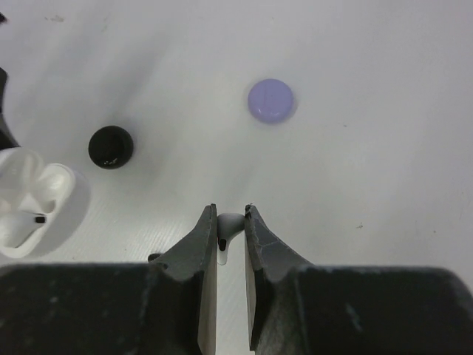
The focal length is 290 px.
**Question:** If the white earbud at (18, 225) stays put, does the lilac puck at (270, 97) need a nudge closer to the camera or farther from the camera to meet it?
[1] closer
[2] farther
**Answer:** [1] closer

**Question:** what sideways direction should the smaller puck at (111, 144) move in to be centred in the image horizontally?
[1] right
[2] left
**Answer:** [1] right

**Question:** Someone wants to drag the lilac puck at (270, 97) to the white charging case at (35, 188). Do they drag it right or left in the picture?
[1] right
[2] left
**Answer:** [2] left

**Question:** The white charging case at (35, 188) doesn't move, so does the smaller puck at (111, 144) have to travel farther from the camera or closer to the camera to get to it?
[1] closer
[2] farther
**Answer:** [1] closer

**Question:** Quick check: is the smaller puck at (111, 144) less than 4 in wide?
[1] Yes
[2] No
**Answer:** [1] Yes

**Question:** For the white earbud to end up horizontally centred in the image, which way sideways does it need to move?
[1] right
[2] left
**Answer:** [1] right

